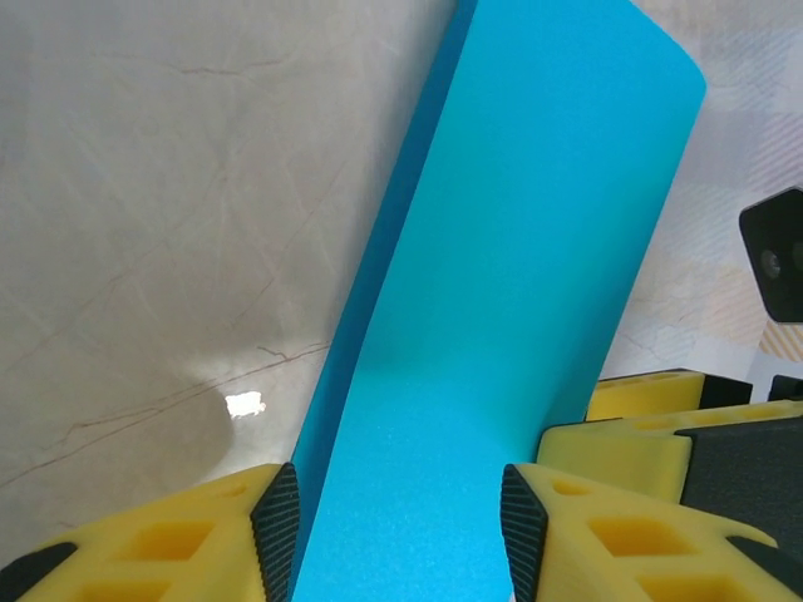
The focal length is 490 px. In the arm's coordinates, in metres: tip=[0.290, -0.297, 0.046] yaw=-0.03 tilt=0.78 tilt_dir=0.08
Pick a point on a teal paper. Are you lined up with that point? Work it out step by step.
Teal paper: at (572, 103)
Where the gripper would land if it went straight down: (338, 446)
Offset right in the image ≈ 0.068 m
Offset up in the image ≈ 0.068 m
Image right, in the arm's axes = (cos(yaw), sin(yaw)) = (cos(-0.03), sin(-0.03)) = (1.000, -0.030)
Image up, in the arm's axes = (-sin(yaw), cos(yaw)) = (0.030, 1.000)
Move = offset right · image right + offset up · image up = 0.068 · (1.000, -0.030) + 0.068 · (0.030, 1.000) = (0.070, 0.066) m
New position = tip + move = (0.290, -0.297) + (0.070, 0.066) = (0.360, -0.231) m
Distance to move = √(0.070² + 0.066²) = 0.096 m
Lined up (within 0.02 m)? 0.096 ≥ 0.02, so no
